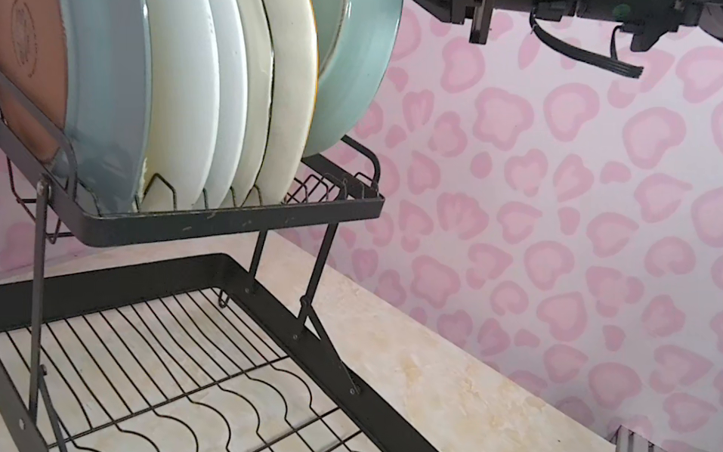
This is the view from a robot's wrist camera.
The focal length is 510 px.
Guess how far pixel (620, 359) is from the lens. 73.1 cm
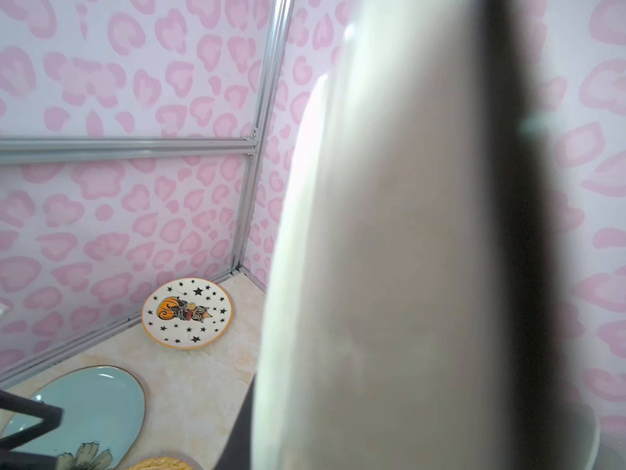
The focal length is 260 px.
Guess how far pixel (87, 99) is from the lens. 40.4 cm
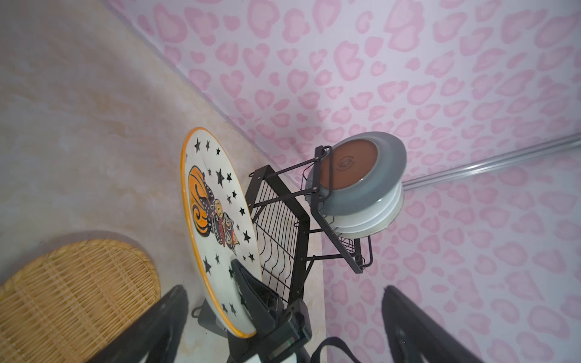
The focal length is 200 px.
Guess how far pixel (423, 202) is from the lens. 84.2 cm
